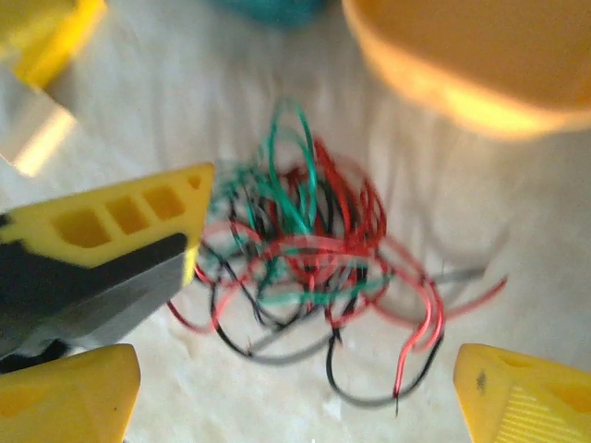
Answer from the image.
* **L/R of the orange bin at 500,65 w.r.t. gripper:** right
* **end effector to the orange bin at 500,65 axial:** 18.4cm
* **wrist frame vert delta from the gripper axis to the orange bin at 500,65:** up 6.5cm
